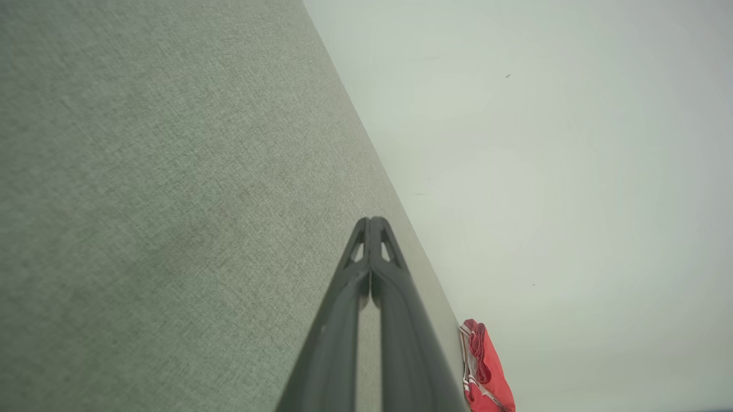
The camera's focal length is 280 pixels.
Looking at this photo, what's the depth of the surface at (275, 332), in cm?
About 18.8 cm
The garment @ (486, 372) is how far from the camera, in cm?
About 58.0 cm
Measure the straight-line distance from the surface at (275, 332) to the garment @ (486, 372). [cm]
About 56.0 cm
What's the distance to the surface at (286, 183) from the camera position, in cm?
About 24.5 cm
